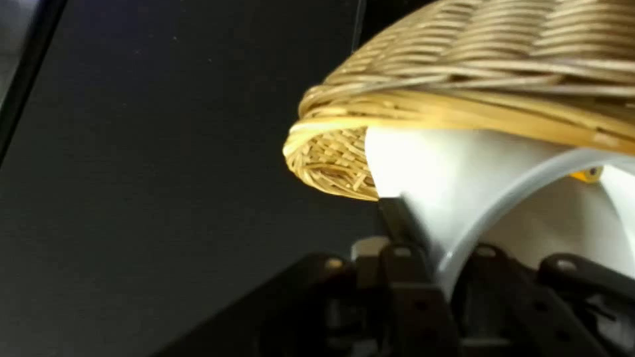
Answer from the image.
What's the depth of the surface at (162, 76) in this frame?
50.0 centimeters

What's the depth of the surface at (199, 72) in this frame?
50.3 centimeters

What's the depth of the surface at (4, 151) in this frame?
47.2 centimeters

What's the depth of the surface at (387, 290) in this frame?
10.5 centimeters

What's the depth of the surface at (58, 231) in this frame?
48.1 centimeters

